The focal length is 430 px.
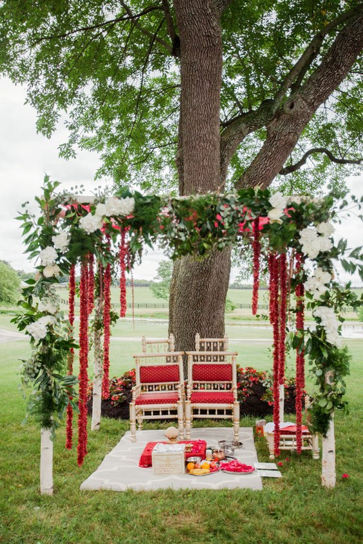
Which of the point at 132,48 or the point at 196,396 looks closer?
the point at 196,396

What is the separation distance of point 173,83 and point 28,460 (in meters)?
8.69

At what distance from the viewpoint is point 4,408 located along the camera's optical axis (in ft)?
26.3

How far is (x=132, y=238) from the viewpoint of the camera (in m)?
4.16

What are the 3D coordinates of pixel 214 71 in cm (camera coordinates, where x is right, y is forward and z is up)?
(49, 642, 297)

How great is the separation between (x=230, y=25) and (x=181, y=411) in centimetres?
685

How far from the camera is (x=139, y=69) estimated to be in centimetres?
930

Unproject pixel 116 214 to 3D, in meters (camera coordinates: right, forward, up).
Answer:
(-0.61, 4.06, 0.54)

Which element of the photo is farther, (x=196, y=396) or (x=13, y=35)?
(x=13, y=35)

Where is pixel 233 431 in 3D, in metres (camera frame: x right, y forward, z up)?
(0.74, 6.16, -2.27)

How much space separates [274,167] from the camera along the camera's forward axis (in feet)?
22.4

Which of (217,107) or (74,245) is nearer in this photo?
(74,245)

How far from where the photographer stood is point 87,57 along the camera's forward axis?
8.66 m

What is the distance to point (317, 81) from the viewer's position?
6.68 m

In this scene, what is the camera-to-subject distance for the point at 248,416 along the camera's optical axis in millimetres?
6891

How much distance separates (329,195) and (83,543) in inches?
145

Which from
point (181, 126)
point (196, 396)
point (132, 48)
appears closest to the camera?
point (196, 396)

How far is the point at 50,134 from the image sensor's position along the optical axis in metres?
8.32

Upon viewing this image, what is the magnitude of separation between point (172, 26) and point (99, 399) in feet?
20.5

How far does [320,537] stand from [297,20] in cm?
833

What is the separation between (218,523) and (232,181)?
26.0 feet

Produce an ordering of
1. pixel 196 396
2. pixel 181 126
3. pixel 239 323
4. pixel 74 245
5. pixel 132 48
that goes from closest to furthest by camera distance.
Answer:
pixel 74 245
pixel 196 396
pixel 181 126
pixel 132 48
pixel 239 323

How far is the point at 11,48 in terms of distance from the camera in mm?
8047
